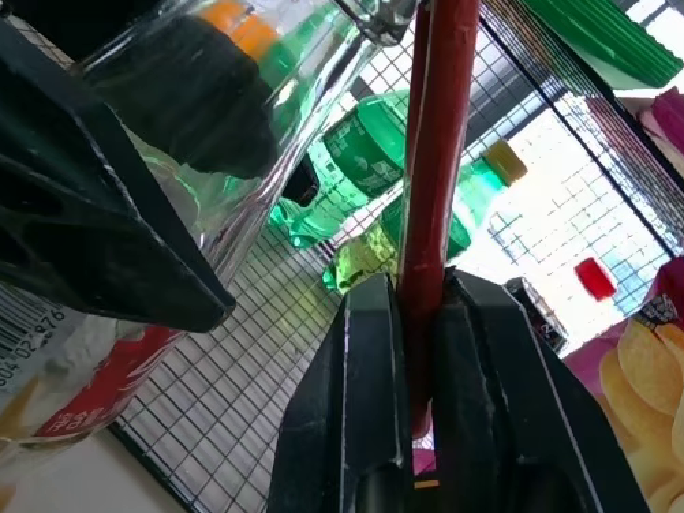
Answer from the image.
1. How much further from the lens than pixel 453,167 is pixel 515,178 (centimetres)? Use a full sentence.
The difference in camera distance, pixel 515,178 minus pixel 453,167, is 27.0cm.
2. distance from camera to the opener located at 441,119 (centimetres)? Use a full sentence.
The opener located at 441,119 lies at roughly 7.9cm from the camera.
3. Give me the range from the camera to pixel 193,371. In centimetres, please. Use a full sentence.
From the lens, pixel 193,371 is about 24.8cm away.
